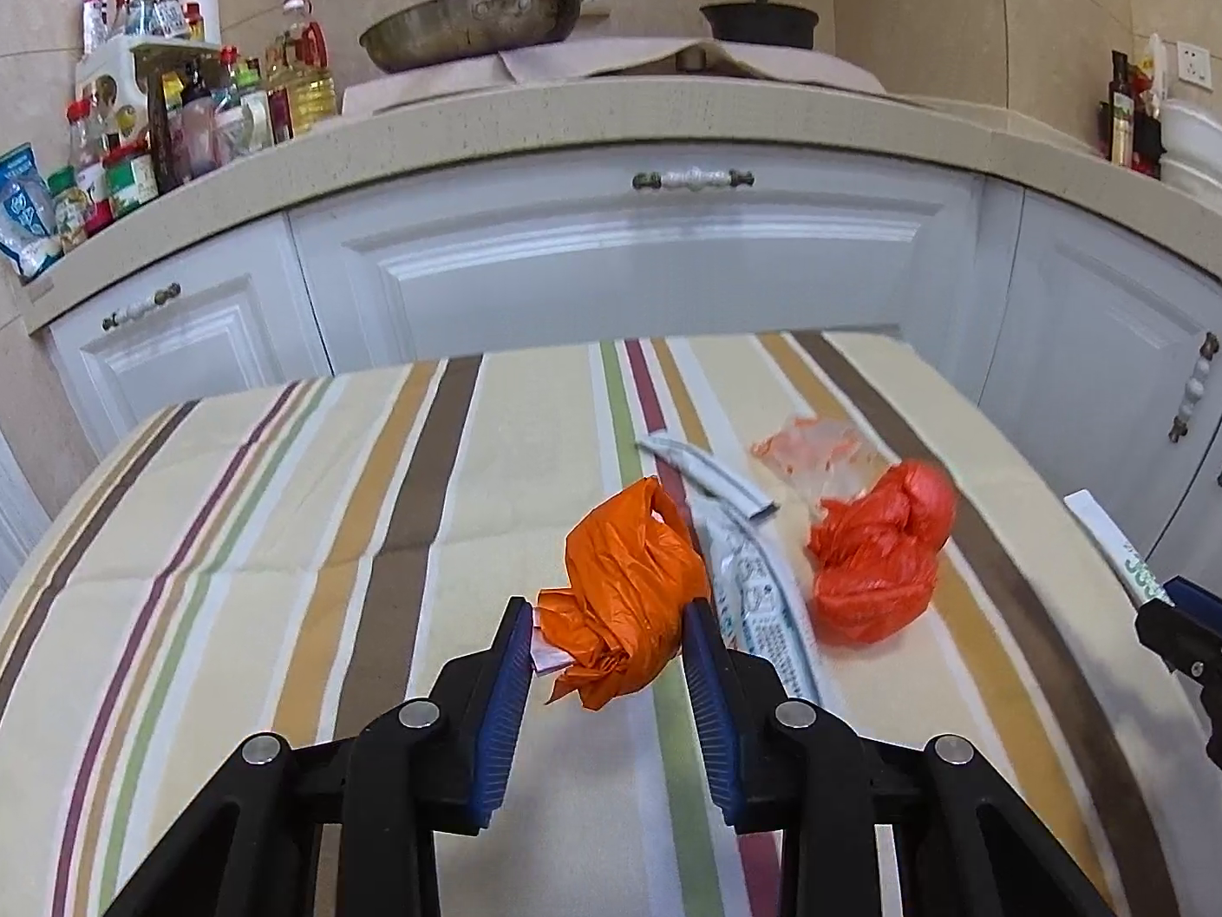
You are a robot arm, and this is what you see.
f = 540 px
The distance between the lens and the red-orange plastic bag located at <635, 570> is 118mm.
A grasp on the red-orange plastic bag located at <635, 570> requires a jaw opening of about 39mm.
